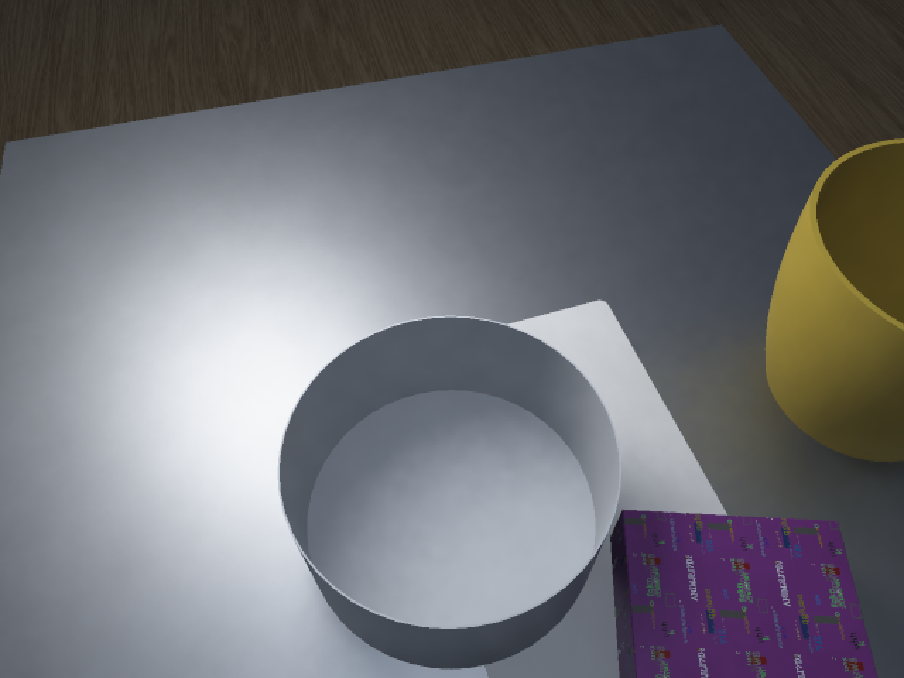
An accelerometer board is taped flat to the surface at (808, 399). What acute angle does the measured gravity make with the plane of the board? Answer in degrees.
12°
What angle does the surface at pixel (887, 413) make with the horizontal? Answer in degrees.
82°
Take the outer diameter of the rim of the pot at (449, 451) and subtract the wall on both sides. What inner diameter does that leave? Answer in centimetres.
22.1 cm
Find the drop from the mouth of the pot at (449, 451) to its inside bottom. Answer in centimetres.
10.2 cm
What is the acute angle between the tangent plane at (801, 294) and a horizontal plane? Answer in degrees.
87°
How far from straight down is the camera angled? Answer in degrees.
36°
